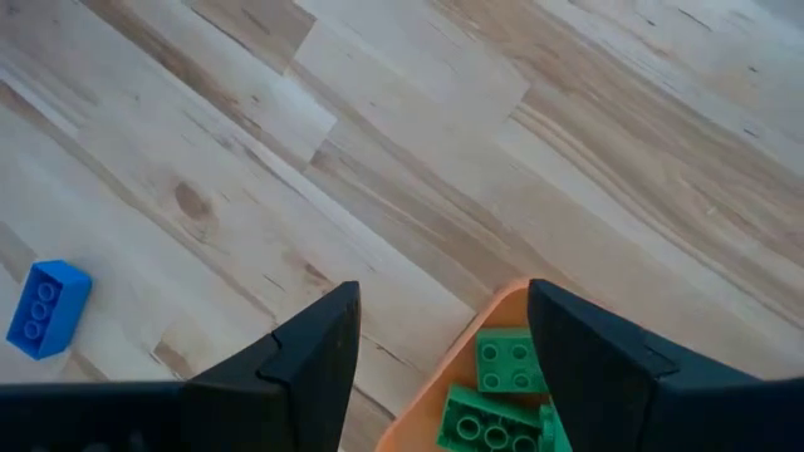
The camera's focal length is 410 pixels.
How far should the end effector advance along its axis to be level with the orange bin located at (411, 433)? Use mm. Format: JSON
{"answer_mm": 103}
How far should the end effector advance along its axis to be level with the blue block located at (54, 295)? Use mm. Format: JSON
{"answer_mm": 156}
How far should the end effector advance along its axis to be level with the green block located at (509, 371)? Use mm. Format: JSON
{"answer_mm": 90}
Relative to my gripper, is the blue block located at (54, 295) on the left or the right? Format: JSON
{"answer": "left"}
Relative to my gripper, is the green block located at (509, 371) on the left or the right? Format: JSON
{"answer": "right"}
